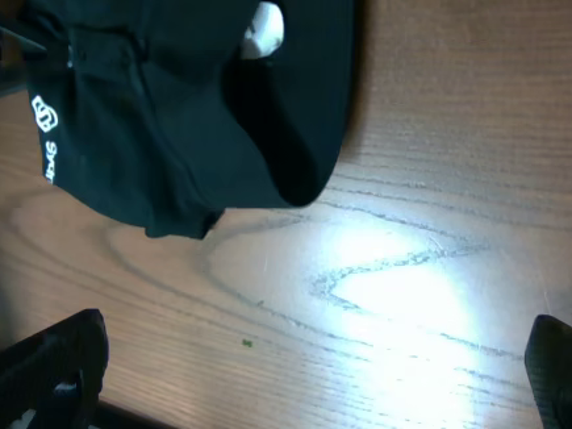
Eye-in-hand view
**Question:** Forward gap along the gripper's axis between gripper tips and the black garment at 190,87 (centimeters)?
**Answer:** 18.0 cm.

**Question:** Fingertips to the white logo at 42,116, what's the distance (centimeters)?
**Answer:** 28.4 cm.

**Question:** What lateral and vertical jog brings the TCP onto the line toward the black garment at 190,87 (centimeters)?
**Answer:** Left: 7.6 cm; up: 2.2 cm.

